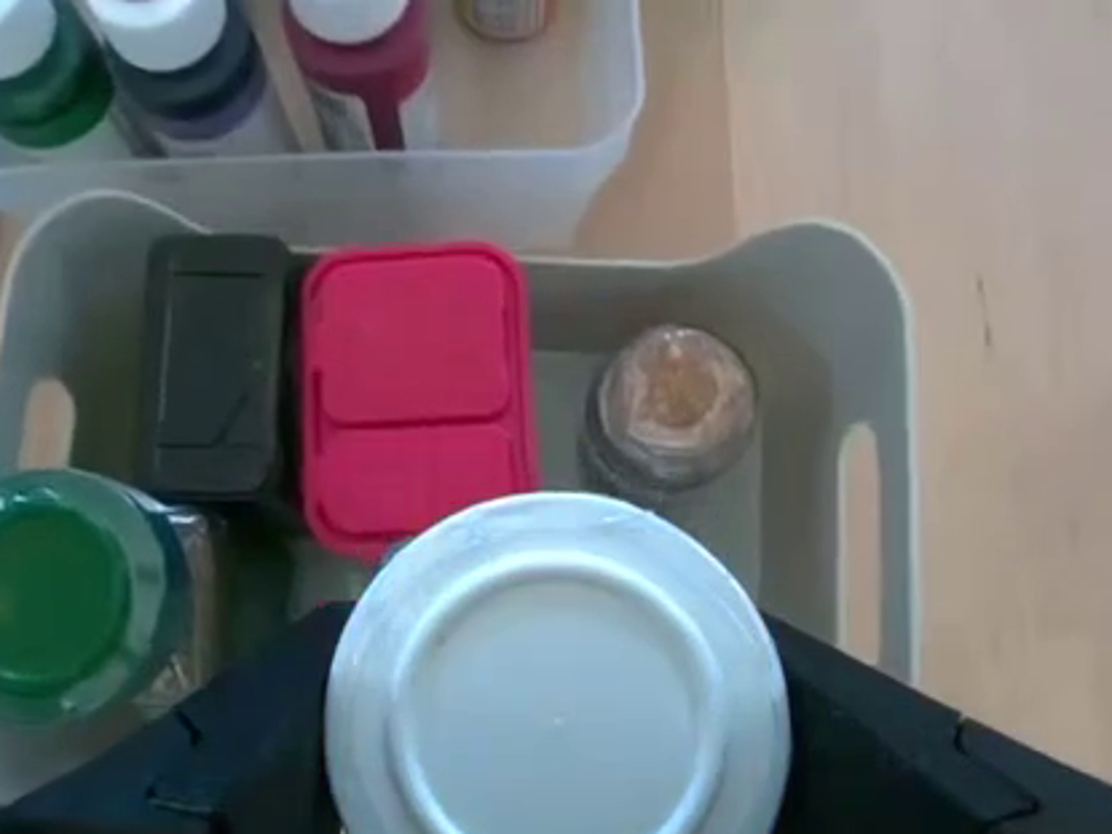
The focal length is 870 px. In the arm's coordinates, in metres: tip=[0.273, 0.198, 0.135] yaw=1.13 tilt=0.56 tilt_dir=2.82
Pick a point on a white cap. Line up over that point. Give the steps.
White cap: at (397, 808)
Spot straight below the gripper: (535, 643)
Offset right in the picture ≈ -0.013 m
Offset up in the picture ≈ -0.016 m
Picture right, in the arm's axes = (cos(yaw), sin(yaw)) = (cos(1.13), sin(1.13)) = (0.427, 0.904)
Picture up, in the arm's axes = (-sin(yaw), cos(yaw)) = (-0.904, 0.427)
Move = offset right * picture right + offset up * picture up = -0.013 * (0.427, 0.904) + (-0.016) * (-0.904, 0.427) = (0.009, -0.019) m
New position = tip + move = (0.273, 0.198) + (0.009, -0.019) = (0.282, 0.179) m
Distance to move = sqrt(0.009^2 + (-0.019)^2) = 0.021 m
Already lined up (within 0.02 m)? 0.021 >= 0.02, so no
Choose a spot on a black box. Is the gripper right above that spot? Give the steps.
Black box: at (213, 363)
Spot straight below the gripper: (535, 643)
Offset right in the picture ≈ -0.064 m
Offset up in the picture ≈ 0.059 m
Picture right, in the arm's axes = (cos(yaw), sin(yaw)) = (cos(1.13), sin(1.13)) = (0.427, 0.904)
Picture up, in the arm's axes = (-sin(yaw), cos(yaw)) = (-0.904, 0.427)
Move = offset right * picture right + offset up * picture up = -0.064 * (0.427, 0.904) + 0.059 * (-0.904, 0.427) = (-0.081, -0.033) m
New position = tip + move = (0.273, 0.198) + (-0.081, -0.033) = (0.192, 0.165) m
Distance to move = sqrt((-0.081)^2 + (-0.033)^2) = 0.087 m
Lined up (within 0.02 m)? 0.087 >= 0.02, so no
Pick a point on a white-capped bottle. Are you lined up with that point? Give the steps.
White-capped bottle: at (556, 703)
Spot straight below the gripper: (535, 643)
Offset right in the picture ≈ 0.002 m
Offset up in the picture ≈ -0.007 m
Picture right, in the arm's axes = (cos(yaw), sin(yaw)) = (cos(1.13), sin(1.13)) = (0.427, 0.904)
Picture up, in the arm's axes = (-sin(yaw), cos(yaw)) = (-0.904, 0.427)
Move = offset right * picture right + offset up * picture up = 0.002 * (0.427, 0.904) + (-0.007) * (-0.904, 0.427) = (0.007, -0.001) m
New position = tip + move = (0.273, 0.198) + (0.007, -0.001) = (0.280, 0.197) m
Distance to move = sqrt(0.007^2 + (-0.001)^2) = 0.007 m
Lined up (within 0.02 m)? 0.007 < 0.02, so yes
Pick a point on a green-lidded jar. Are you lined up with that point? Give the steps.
Green-lidded jar: at (49, 591)
Spot straight below the gripper: (535, 643)
Offset right in the picture ≈ -0.081 m
Offset up in the picture ≈ 0.009 m
Picture right, in the arm's axes = (cos(yaw), sin(yaw)) = (cos(1.13), sin(1.13)) = (0.427, 0.904)
Picture up, in the arm's axes = (-sin(yaw), cos(yaw)) = (-0.904, 0.427)
Move = offset right * picture right + offset up * picture up = -0.081 * (0.427, 0.904) + 0.009 * (-0.904, 0.427) = (-0.043, -0.069) m
New position = tip + move = (0.273, 0.198) + (-0.043, -0.069) = (0.230, 0.129) m
Distance to move = sqrt((-0.043)^2 + (-0.069)^2) = 0.081 m
Lined up (within 0.02 m)? 0.081 >= 0.02, so no
